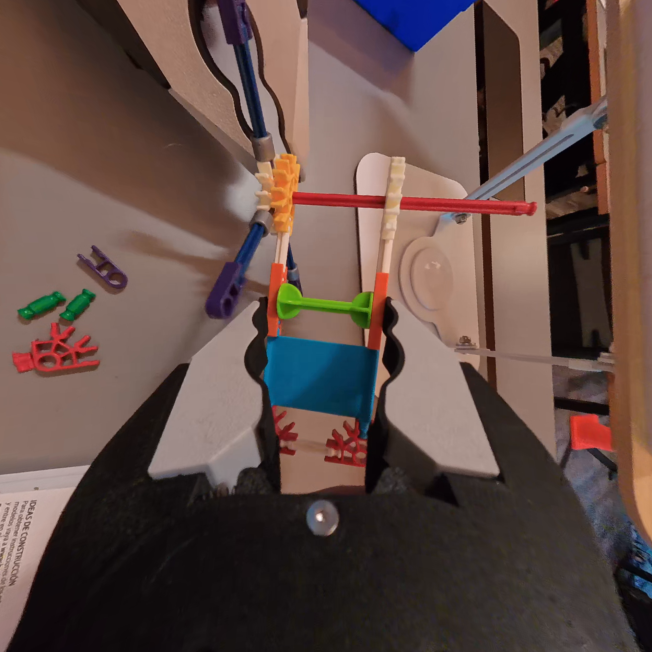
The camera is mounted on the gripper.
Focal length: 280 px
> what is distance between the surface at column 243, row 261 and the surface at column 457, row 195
29.3 centimeters.
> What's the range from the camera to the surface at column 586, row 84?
125.4 centimeters.
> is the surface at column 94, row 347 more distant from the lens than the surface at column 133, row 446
Yes.
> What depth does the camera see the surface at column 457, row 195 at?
31.0 centimeters.
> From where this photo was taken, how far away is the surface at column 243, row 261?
11.6 centimeters.
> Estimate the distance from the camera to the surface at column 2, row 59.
13.4 centimeters.
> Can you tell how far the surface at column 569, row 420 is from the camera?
245.9 centimeters.
